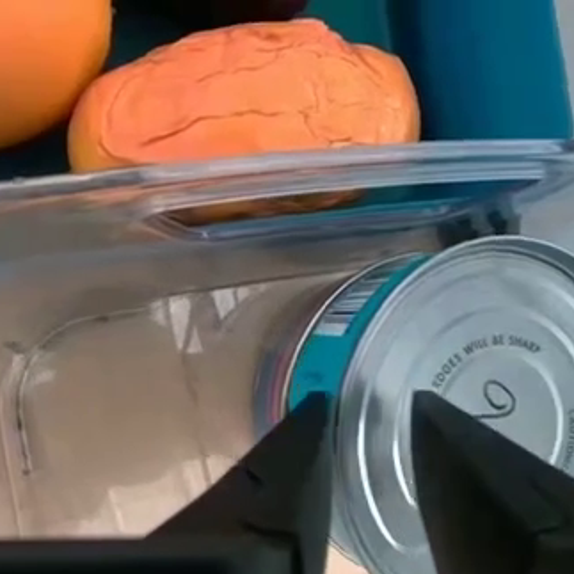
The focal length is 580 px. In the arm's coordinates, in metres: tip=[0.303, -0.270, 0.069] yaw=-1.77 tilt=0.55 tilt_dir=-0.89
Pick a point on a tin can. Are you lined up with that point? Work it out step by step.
Tin can: pixel (503, 409)
Going straight down, the gripper lands at: (378, 413)
Error right in the picture ≈ 0.029 m
Error up in the picture ≈ 0.000 m
Picture right, in the arm's axes = (cos(yaw), sin(yaw)) = (cos(-1.77), sin(-1.77)) = (-0.198, -0.980)
Picture up, in the arm's axes = (-sin(yaw), cos(yaw)) = (0.980, -0.198)
Move = error right × picture right + error up × picture up = 0.029 × (-0.198, -0.980) + 0.000 × (0.980, -0.198) = (-0.006, -0.028) m
New position = tip + move = (0.303, -0.270) + (-0.006, -0.028) = (0.297, -0.298) m
Length of the move = √((-0.006)² + (-0.028)²) = 0.029 m
Lined up (within 0.02 m)? 0.029 ≥ 0.02, so no
